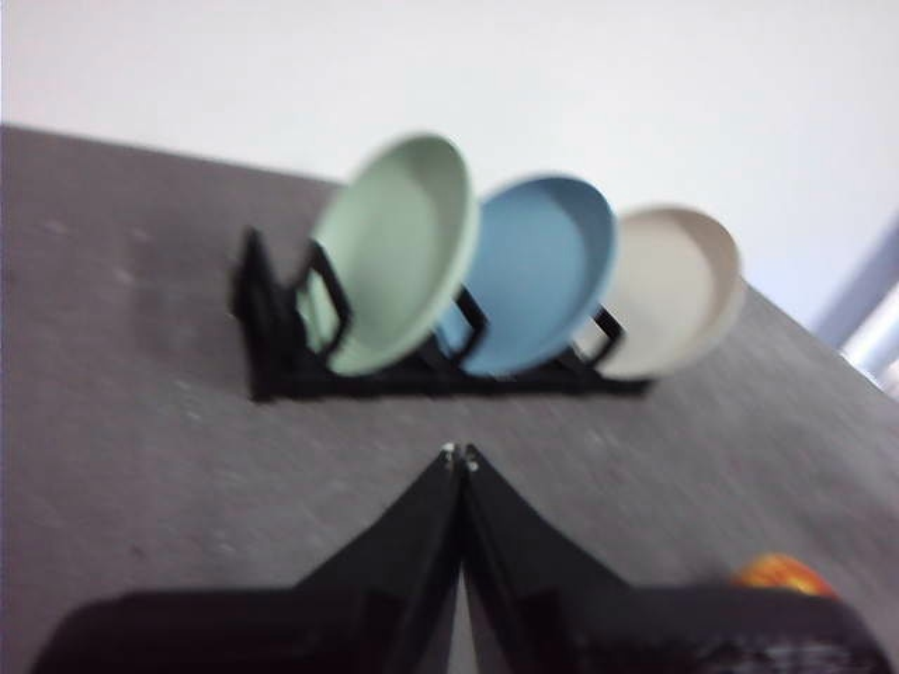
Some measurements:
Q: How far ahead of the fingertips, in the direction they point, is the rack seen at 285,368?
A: About 31.3cm.
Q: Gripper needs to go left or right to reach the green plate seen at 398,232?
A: Left.
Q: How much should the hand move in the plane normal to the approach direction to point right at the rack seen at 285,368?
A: 12.7cm to the left, then 11.2cm down.
